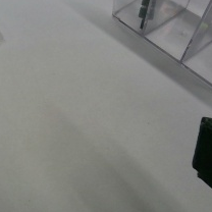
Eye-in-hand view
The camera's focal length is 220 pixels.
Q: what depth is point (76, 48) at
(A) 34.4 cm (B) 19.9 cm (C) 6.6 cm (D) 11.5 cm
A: (B) 19.9 cm
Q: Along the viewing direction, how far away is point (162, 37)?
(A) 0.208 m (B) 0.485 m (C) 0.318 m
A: (A) 0.208 m
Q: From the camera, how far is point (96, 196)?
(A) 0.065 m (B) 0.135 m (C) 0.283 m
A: (B) 0.135 m
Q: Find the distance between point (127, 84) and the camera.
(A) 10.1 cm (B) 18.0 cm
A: (B) 18.0 cm
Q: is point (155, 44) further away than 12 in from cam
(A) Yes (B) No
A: (B) No
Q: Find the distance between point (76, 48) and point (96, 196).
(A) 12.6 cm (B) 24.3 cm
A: (A) 12.6 cm
